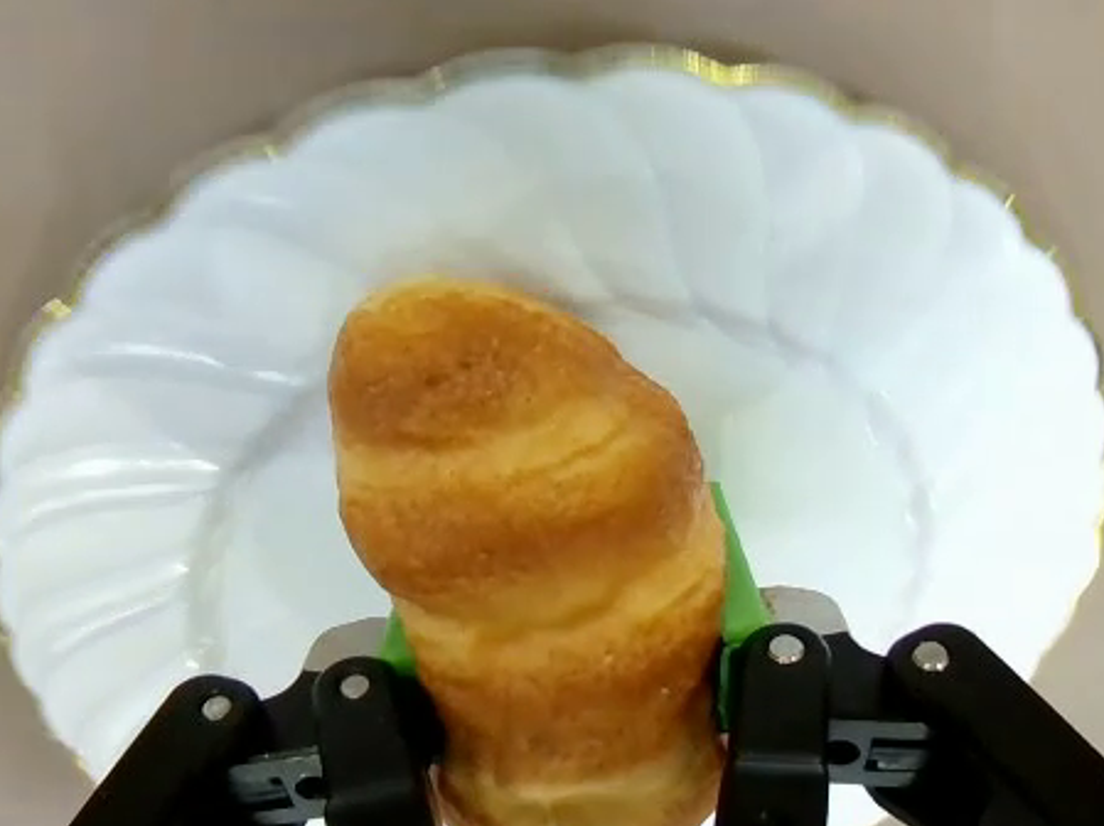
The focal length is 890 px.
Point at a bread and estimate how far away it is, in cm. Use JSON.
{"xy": [529, 512], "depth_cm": 10.3}
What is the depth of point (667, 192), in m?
0.122
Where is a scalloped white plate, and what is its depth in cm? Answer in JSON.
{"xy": [879, 360], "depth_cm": 14.0}
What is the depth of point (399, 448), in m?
0.107
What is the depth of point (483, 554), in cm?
10.2
